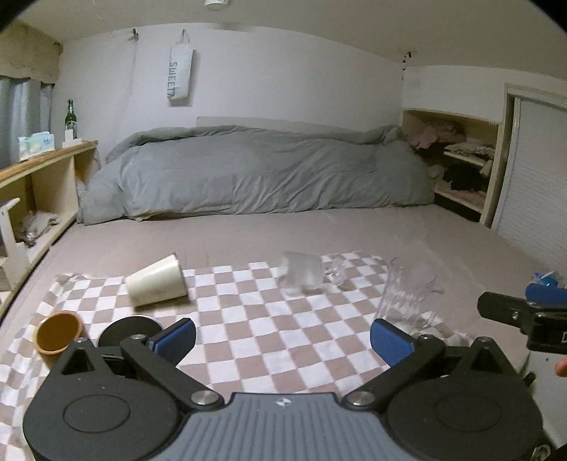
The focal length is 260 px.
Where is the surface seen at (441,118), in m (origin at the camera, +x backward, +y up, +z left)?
(-1.435, 0.982, -1.121)

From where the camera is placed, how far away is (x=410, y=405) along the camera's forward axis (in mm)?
53

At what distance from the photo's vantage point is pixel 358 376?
1.135 ft

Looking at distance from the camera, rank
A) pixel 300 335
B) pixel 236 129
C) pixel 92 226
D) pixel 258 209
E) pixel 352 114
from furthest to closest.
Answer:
pixel 352 114, pixel 236 129, pixel 258 209, pixel 92 226, pixel 300 335

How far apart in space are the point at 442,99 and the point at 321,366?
176.1 centimetres

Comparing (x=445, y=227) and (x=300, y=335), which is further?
(x=445, y=227)

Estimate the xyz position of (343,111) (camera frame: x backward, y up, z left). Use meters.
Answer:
(-1.480, 0.933, -0.384)

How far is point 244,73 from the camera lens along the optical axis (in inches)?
47.12

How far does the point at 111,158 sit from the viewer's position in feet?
3.40

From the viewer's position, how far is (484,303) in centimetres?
15.0

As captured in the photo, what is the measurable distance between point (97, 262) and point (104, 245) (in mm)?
118

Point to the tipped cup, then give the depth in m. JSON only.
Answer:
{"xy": [156, 280], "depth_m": 0.420}

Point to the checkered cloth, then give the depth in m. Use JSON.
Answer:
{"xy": [269, 319], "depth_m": 0.443}

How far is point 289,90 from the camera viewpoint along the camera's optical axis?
132.2 centimetres

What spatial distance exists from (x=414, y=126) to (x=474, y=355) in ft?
6.85

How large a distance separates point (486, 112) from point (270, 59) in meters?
1.27

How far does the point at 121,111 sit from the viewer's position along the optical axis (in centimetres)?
105.5

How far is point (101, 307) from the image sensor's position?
40.6 centimetres

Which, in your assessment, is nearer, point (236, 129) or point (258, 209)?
point (258, 209)
